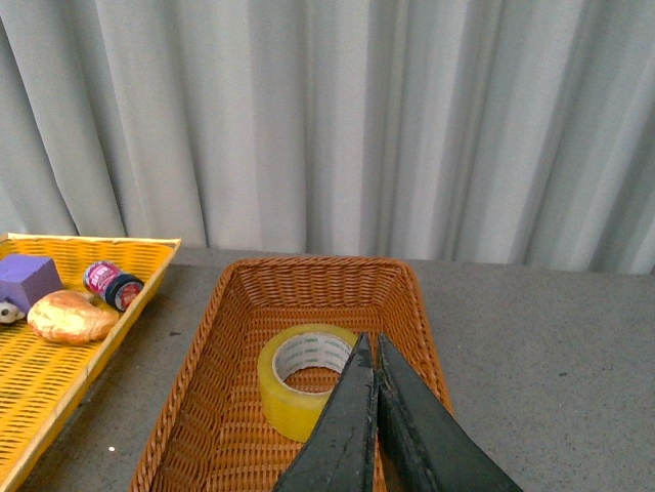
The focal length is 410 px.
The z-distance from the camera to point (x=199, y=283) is 62 centimeters.
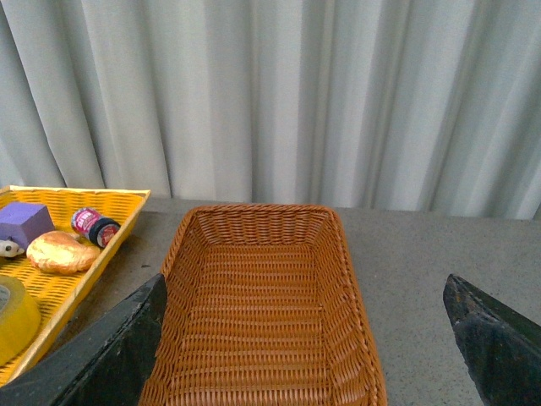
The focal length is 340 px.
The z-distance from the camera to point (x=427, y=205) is 70 centimeters.
